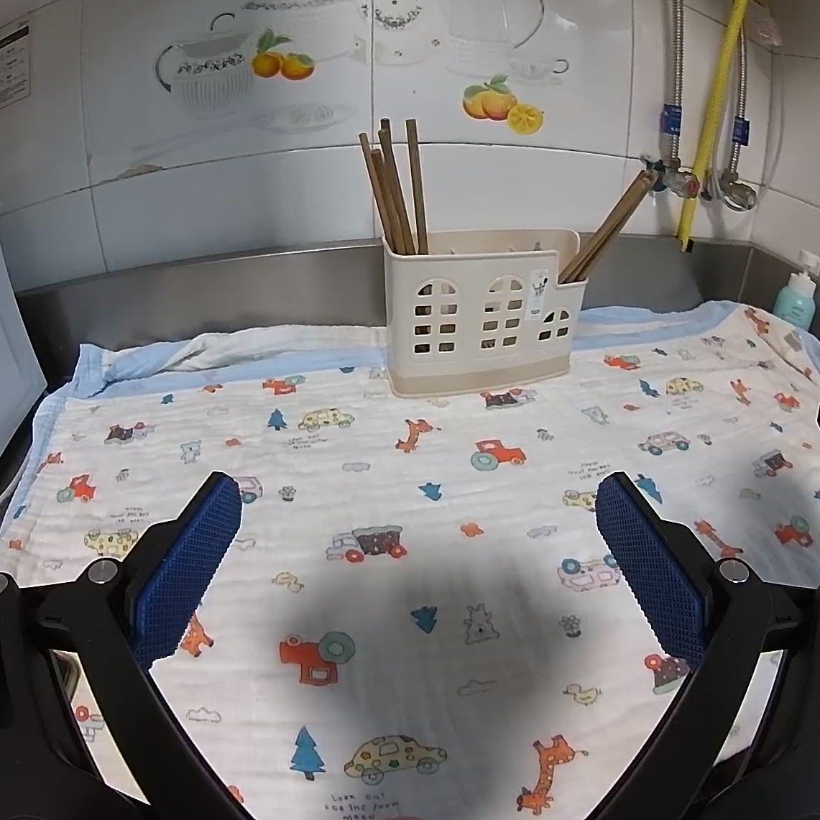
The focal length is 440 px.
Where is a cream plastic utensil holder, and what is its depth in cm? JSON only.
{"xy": [478, 316], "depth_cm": 39.1}
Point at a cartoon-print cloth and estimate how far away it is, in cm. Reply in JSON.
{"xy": [419, 630], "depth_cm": 22.5}
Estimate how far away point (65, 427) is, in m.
0.353
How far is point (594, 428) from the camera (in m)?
0.380
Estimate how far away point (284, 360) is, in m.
0.464
